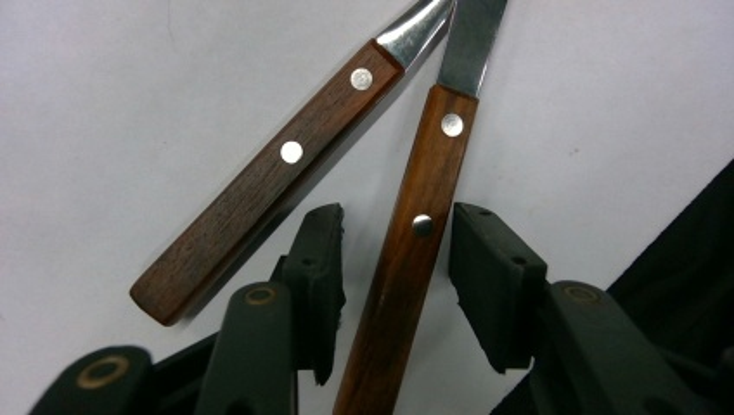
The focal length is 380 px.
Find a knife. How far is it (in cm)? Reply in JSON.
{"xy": [390, 315], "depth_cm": 10.2}
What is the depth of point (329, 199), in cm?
11.1
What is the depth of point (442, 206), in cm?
10.1
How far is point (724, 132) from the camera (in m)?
0.107
